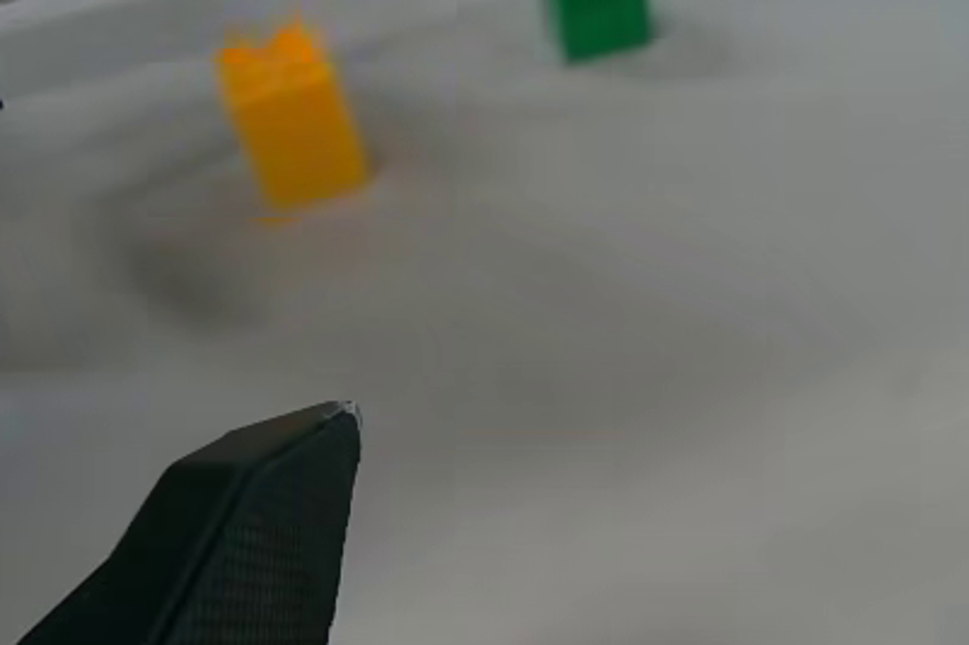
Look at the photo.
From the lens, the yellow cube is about 0.25 metres away.
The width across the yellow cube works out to 0.03 metres.
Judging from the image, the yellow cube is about 0.04 metres long.
